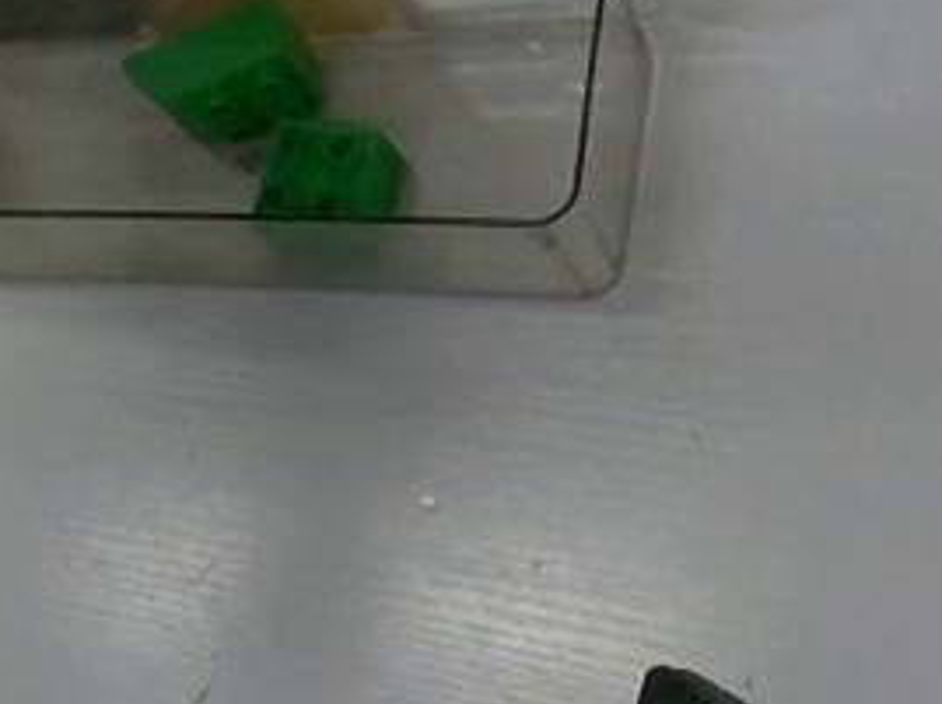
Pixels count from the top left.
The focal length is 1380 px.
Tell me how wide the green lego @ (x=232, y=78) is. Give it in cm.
4.3 cm
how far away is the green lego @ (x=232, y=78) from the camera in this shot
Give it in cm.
Close to 37.8 cm.
